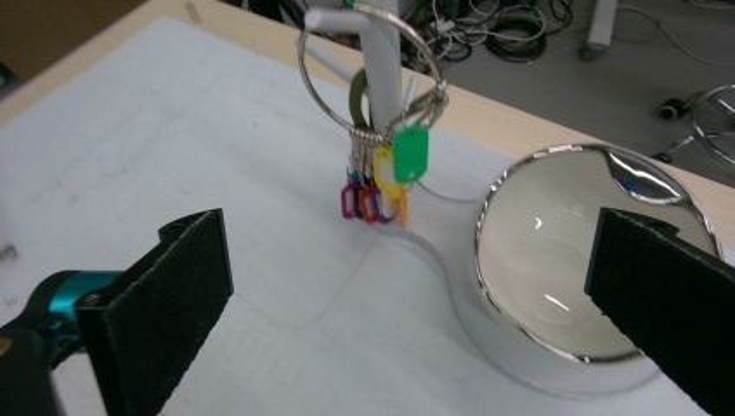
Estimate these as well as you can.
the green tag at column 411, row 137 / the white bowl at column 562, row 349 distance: 15 centimeters
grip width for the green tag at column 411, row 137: 2 centimeters
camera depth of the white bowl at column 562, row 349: 21 centimeters
